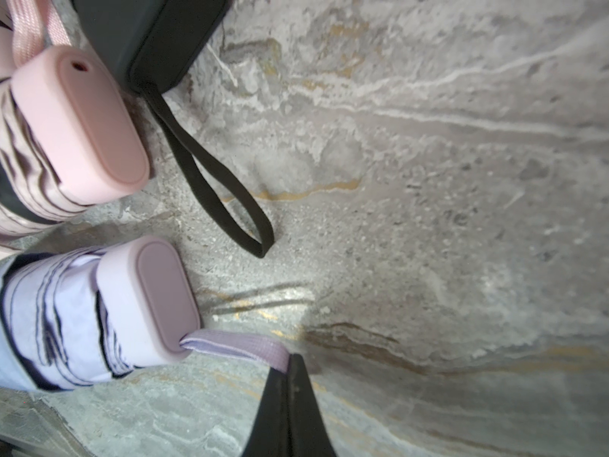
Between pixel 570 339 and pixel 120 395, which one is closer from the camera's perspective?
pixel 570 339

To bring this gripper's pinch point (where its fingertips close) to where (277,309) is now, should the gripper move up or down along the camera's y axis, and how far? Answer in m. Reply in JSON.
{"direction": "up", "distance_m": 0.017}

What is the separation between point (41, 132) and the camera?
91 mm

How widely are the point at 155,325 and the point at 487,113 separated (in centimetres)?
13.2

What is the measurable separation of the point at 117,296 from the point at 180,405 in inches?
3.32

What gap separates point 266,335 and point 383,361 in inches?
1.94

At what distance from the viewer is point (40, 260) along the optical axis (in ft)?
0.409

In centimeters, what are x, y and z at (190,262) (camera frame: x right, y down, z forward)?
(-5.6, 1.5, 12.2)

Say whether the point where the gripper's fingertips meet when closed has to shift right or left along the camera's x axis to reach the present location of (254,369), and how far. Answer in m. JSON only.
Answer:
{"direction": "left", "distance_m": 0.019}

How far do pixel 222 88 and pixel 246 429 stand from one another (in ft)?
0.496

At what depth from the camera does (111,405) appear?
17.5cm

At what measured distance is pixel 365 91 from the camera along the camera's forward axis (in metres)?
0.082

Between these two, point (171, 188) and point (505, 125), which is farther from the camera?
point (171, 188)

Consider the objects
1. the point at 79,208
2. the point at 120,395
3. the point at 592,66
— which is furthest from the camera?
the point at 120,395

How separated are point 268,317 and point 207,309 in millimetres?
34

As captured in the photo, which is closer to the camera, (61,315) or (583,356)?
(583,356)

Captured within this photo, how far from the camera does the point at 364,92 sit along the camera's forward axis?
0.269 ft

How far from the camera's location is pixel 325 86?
8.6 centimetres

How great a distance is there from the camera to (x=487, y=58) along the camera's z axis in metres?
0.071

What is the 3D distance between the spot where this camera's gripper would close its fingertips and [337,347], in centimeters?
2.0

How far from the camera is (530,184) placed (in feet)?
0.240

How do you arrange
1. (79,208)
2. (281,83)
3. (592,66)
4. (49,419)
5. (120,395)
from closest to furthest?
(592,66)
(281,83)
(79,208)
(120,395)
(49,419)

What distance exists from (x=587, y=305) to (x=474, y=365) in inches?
1.31

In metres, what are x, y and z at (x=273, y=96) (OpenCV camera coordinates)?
(-0.012, -0.045, 0.092)

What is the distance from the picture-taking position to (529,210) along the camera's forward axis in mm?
74

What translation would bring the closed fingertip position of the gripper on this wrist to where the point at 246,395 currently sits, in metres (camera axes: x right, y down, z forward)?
(-0.024, 0.028, 0.030)

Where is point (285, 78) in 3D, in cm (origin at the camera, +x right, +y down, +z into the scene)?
(-0.7, -4.9, 8.9)
